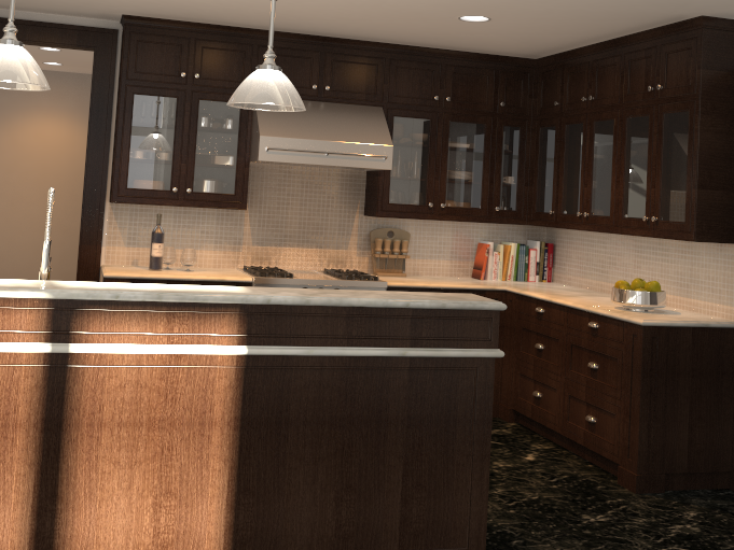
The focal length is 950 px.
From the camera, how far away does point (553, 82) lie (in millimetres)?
6821

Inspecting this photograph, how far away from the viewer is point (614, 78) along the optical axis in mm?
6040

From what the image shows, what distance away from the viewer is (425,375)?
376 cm

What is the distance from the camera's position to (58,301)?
3322 millimetres

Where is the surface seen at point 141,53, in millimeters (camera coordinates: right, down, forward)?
(-1508, -1475, 6206)

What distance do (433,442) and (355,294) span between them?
25.3 inches

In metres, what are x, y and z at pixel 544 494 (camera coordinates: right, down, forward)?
(0.92, 1.12, 5.14)

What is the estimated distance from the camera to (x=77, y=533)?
343cm

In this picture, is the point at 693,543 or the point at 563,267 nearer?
the point at 693,543

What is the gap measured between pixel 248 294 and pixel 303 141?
2.91 metres

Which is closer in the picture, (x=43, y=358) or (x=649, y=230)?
(x=43, y=358)

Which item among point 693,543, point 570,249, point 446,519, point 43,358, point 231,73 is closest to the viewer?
point 43,358

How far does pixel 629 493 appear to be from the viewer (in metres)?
5.25

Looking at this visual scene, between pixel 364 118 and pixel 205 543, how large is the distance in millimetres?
3683

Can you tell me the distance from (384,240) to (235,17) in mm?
1992

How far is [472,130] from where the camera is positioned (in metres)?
6.95

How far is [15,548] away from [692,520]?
10.4 feet

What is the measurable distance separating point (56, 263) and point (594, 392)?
20.3ft

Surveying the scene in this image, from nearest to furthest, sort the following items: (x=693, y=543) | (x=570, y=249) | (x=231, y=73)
(x=693, y=543) → (x=231, y=73) → (x=570, y=249)

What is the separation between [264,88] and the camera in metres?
3.62

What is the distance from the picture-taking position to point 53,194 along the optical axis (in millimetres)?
3736

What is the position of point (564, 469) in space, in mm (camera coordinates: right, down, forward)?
(1117, 1089, 5628)

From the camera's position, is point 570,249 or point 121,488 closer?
point 121,488
